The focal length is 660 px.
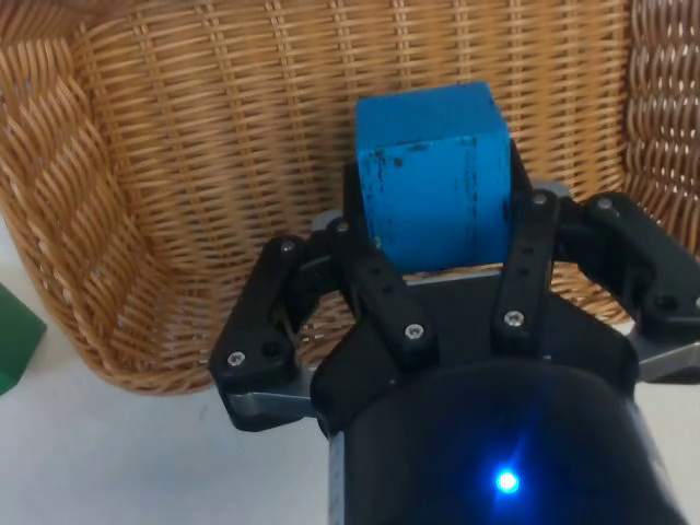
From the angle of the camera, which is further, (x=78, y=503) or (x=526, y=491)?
(x=78, y=503)

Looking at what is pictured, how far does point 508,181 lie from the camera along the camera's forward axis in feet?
0.625

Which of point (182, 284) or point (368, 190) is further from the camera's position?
point (182, 284)

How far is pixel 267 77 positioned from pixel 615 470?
0.236 meters

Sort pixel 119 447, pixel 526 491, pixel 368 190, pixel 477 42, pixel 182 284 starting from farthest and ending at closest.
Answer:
pixel 119 447 > pixel 182 284 > pixel 477 42 > pixel 368 190 > pixel 526 491

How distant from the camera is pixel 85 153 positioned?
290mm

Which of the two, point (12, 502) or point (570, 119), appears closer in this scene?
point (570, 119)

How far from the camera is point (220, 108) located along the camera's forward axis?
298mm

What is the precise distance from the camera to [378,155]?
18.7cm

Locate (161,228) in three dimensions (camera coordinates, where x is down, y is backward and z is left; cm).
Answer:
(-2.2, -32.4, 9.3)

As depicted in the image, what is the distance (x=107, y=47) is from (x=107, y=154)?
1.83 inches

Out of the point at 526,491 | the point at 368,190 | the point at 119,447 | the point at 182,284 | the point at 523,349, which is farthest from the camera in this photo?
the point at 119,447

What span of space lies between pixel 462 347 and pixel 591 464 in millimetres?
38

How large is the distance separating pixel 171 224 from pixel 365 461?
0.232m

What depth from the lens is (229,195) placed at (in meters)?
0.318

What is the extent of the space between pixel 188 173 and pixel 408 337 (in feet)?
0.668

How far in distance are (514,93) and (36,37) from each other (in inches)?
7.96

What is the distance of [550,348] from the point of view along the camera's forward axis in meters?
0.136

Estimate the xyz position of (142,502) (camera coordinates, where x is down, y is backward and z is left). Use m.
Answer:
(0.146, -0.429, 0.134)

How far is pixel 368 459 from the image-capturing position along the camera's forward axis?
11.6 cm

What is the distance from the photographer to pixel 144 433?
40.0 cm

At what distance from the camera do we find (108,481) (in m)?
0.418

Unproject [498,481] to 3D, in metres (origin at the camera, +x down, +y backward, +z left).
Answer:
(0.032, -0.103, -0.022)
